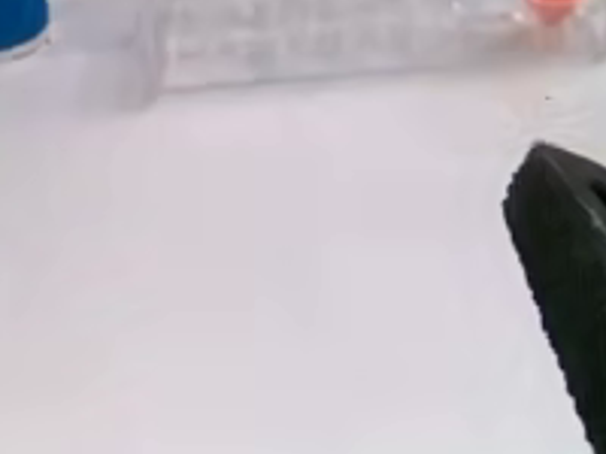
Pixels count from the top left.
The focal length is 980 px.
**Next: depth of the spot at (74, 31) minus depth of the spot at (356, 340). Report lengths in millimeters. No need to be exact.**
That's about 178mm.

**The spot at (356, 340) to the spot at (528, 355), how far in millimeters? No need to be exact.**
It comes to 63mm.

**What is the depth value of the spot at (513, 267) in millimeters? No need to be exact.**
Close to 442mm.

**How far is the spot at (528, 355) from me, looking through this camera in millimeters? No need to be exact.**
It's 409mm away.

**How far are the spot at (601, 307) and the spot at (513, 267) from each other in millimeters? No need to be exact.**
The distance is about 333mm.

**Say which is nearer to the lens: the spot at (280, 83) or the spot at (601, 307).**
Looks like the spot at (601, 307).

